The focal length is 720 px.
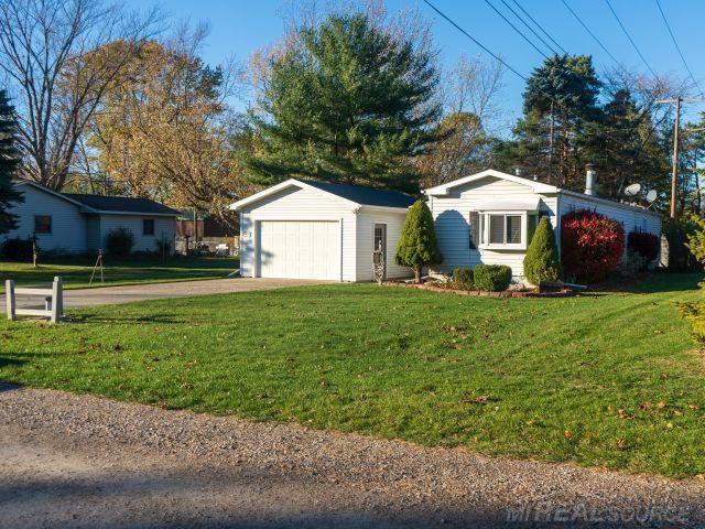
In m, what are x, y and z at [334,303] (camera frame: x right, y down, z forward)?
(-0.40, 0.86, 15.85)

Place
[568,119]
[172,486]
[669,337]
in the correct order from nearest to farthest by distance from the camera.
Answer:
1. [172,486]
2. [669,337]
3. [568,119]

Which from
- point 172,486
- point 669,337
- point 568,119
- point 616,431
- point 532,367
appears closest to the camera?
point 172,486

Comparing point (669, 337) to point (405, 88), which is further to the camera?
point (405, 88)

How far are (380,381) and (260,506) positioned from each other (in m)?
3.71

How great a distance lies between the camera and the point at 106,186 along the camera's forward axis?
52750mm

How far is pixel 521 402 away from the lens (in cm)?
722

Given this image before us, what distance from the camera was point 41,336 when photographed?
1152 cm

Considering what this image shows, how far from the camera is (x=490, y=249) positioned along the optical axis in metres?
21.4

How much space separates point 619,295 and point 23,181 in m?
28.2

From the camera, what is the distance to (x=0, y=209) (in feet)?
87.5

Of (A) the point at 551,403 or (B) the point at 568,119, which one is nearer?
(A) the point at 551,403

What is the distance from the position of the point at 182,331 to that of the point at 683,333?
7.90m

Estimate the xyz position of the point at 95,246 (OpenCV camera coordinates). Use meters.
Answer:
(-13.57, -0.96, 38.19)

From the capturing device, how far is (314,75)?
33750mm

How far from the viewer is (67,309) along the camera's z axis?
1474 cm

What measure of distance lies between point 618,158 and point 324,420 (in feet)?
142

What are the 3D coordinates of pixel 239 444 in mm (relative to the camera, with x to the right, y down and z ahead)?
(-951, 1517, 6094)

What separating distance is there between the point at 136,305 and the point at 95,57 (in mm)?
31581

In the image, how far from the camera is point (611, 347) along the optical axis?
33.9 ft

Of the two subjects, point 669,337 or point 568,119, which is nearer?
point 669,337

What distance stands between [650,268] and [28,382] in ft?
87.5

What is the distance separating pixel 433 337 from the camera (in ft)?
38.0
